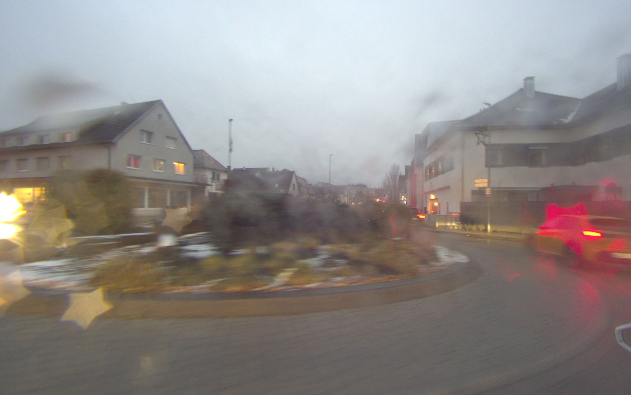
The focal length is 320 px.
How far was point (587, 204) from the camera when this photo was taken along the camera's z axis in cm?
1757

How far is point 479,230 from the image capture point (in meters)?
19.7

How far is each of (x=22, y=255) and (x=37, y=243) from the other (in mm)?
396

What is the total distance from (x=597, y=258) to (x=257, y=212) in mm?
8647

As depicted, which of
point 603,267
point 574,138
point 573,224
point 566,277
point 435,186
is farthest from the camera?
point 435,186

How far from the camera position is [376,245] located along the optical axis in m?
6.64

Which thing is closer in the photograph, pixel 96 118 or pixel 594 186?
pixel 594 186

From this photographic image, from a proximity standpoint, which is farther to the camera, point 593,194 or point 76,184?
point 593,194

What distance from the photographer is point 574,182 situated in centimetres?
2118

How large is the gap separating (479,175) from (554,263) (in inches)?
585

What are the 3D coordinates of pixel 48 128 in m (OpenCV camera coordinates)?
(-29.75, -7.56, 35.70)

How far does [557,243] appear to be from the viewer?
31.4 feet

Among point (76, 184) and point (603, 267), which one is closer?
point (76, 184)

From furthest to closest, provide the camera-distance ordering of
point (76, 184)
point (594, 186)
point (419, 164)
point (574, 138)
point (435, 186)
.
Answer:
point (419, 164) → point (435, 186) → point (574, 138) → point (594, 186) → point (76, 184)

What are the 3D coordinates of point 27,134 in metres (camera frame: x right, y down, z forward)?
(-33.27, -7.20, 37.09)

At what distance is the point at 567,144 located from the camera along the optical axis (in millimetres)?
23749

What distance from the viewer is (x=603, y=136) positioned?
74.7 ft

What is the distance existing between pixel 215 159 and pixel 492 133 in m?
36.9

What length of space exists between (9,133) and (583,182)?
57.4 metres

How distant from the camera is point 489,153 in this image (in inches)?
976

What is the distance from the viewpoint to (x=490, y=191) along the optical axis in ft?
80.6

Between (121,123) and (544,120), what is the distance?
38.0 meters

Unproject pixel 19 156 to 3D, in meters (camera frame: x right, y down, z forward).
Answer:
(-35.08, -4.95, 38.10)
